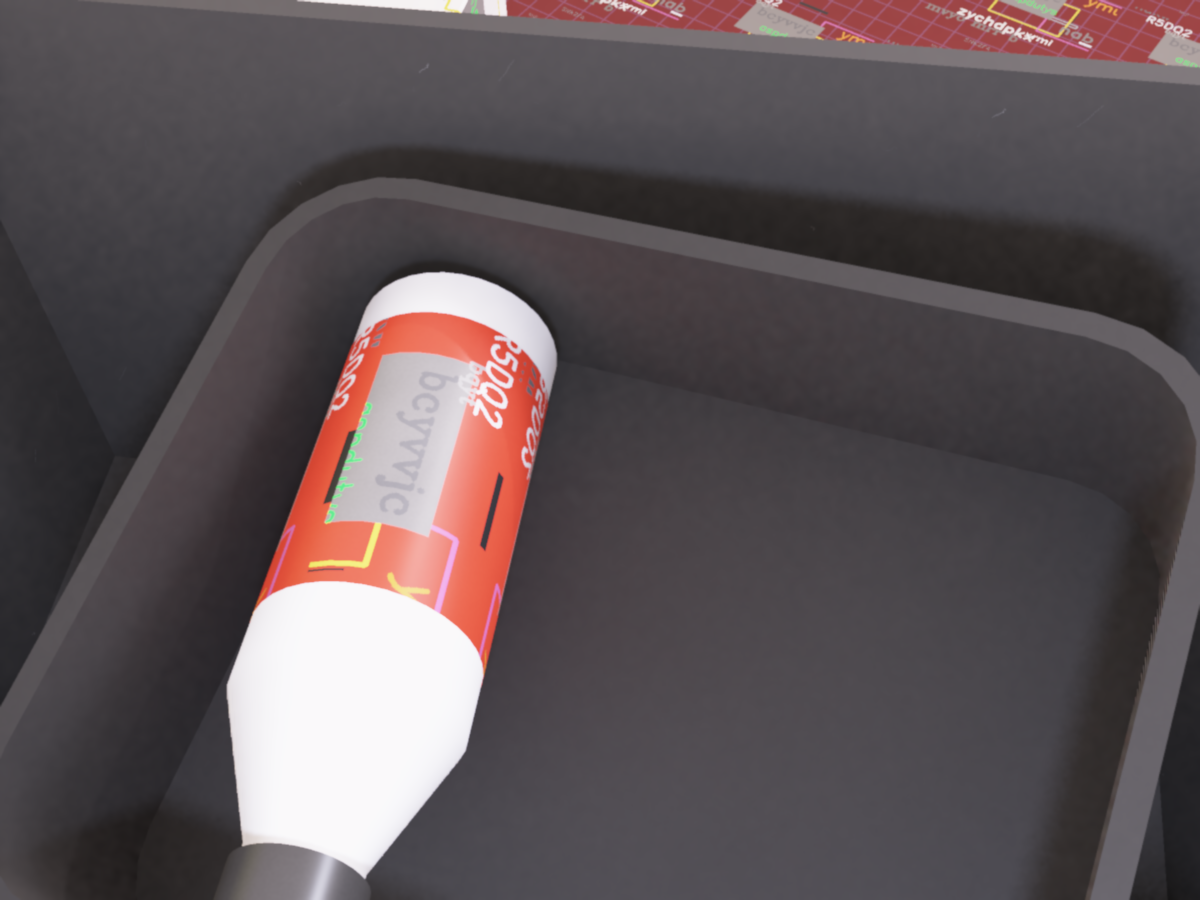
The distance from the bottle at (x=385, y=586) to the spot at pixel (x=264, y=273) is 101 mm.
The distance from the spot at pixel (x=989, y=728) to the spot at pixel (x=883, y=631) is 35 mm.
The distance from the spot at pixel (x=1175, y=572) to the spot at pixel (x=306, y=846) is 179 mm.
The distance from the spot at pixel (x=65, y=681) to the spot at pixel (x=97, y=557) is 29 mm.
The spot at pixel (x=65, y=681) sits 350 mm from the camera.
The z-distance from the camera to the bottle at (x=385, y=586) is 327 mm.
